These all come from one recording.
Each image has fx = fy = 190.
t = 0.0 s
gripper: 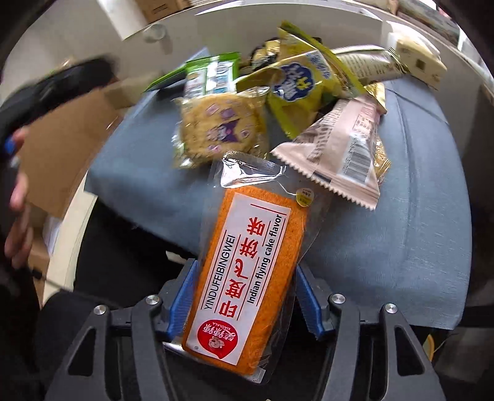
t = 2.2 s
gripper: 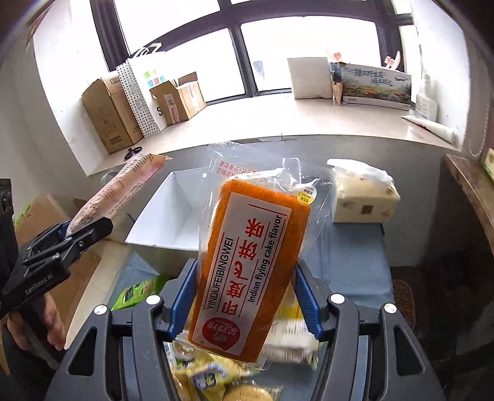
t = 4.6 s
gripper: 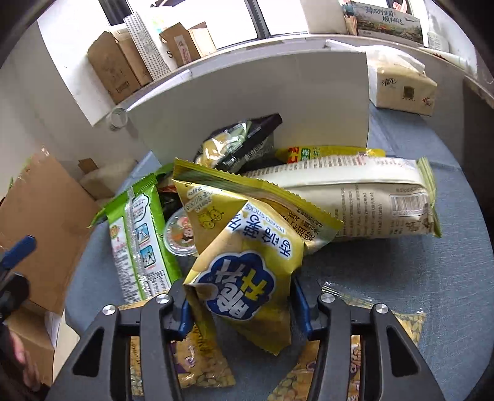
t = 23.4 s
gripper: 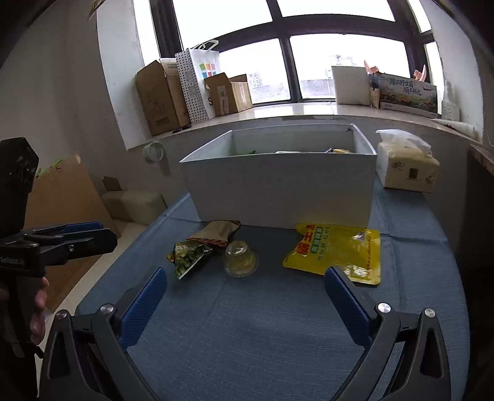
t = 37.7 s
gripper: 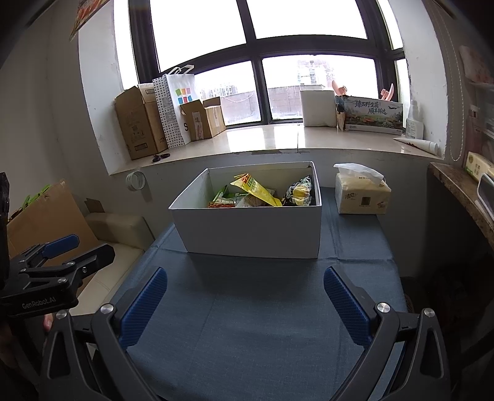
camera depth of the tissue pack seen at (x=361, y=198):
38.9 cm
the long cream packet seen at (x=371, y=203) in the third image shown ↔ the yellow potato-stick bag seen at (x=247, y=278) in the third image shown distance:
8.7 cm
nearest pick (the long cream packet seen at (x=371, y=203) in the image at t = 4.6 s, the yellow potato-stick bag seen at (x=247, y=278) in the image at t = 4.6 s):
the yellow potato-stick bag
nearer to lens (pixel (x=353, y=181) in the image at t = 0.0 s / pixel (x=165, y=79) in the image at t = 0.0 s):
pixel (x=353, y=181) in the image at t = 0.0 s
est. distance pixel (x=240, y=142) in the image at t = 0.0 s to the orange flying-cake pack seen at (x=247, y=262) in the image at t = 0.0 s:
12.1 cm
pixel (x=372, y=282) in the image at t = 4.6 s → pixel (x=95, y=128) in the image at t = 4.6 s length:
102.7 cm
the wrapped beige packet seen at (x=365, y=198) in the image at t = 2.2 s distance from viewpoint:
29.1 cm
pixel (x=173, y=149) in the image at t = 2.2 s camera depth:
51.1 cm
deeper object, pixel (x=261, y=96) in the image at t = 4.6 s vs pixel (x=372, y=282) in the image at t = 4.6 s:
pixel (x=261, y=96) in the image at t = 4.6 s
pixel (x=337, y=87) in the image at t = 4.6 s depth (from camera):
12.8 cm
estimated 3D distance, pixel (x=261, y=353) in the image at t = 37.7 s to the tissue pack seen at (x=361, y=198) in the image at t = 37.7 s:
39.0 cm
